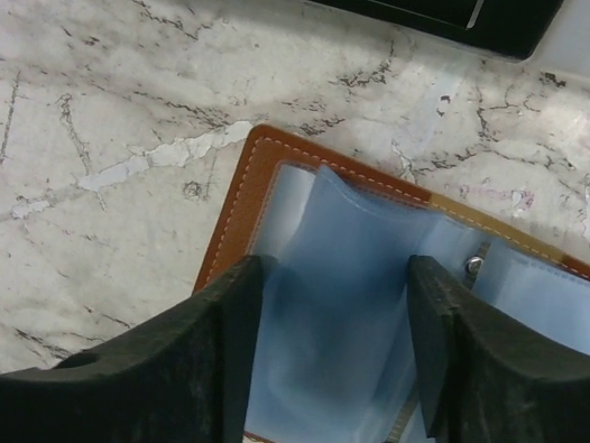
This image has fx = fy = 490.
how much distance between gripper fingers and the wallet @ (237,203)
Approximately 0.038 m.
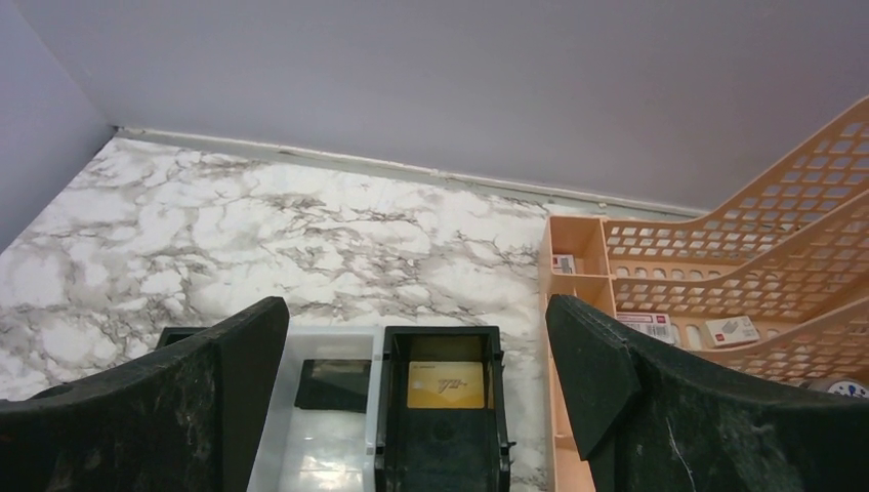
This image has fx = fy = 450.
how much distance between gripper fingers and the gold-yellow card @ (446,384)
Approximately 0.381 m.
